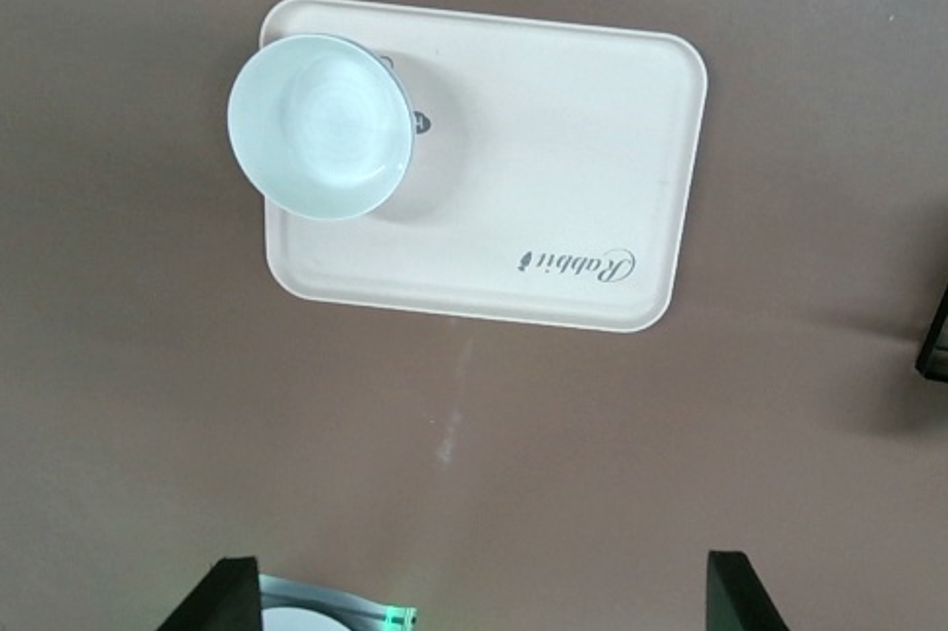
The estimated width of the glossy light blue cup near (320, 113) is 11.9 centimetres.
